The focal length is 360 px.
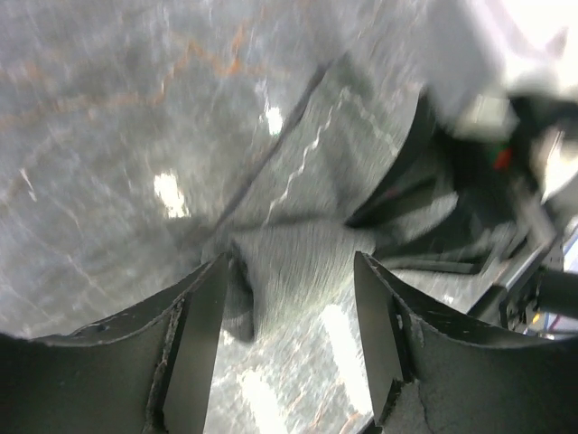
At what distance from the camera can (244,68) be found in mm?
205

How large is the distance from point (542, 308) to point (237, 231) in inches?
18.74

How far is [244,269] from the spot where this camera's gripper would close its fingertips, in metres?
0.065

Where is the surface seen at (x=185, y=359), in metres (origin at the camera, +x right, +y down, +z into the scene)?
(-0.028, 0.037, 0.092)

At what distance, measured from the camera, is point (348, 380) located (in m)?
0.283

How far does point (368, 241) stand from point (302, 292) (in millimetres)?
57

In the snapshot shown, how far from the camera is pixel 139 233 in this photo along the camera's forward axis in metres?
0.178

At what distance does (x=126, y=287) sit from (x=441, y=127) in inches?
6.71

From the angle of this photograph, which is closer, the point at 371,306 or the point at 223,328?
the point at 371,306

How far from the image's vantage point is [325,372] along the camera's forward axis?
0.875 ft

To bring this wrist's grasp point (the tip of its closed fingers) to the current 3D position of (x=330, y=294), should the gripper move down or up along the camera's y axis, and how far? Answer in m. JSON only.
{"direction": "down", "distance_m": 0.031}

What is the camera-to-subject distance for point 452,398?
6.0cm

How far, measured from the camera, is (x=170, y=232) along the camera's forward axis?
0.615ft

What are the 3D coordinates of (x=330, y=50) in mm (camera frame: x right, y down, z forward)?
(25, -116, 243)

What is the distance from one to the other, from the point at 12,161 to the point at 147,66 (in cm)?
7.4

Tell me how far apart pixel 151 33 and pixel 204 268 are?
0.124 meters

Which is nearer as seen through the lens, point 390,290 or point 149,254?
point 390,290

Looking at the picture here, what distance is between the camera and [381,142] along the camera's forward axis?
28.2 cm

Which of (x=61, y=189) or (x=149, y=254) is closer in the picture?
(x=61, y=189)

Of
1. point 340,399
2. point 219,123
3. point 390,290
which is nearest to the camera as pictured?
point 390,290

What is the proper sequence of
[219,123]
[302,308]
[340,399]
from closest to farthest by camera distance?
[219,123], [302,308], [340,399]

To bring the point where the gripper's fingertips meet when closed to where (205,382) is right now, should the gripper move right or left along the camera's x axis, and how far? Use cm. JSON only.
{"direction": "left", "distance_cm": 2.6}

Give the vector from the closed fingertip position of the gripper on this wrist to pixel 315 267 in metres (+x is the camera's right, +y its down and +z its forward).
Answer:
(0.015, 0.011, 0.068)

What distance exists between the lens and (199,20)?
0.612ft

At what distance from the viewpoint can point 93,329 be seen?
75 millimetres

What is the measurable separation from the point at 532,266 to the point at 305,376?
0.398 meters

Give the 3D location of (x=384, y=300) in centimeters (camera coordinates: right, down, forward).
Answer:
(2.5, 2.3, 9.8)
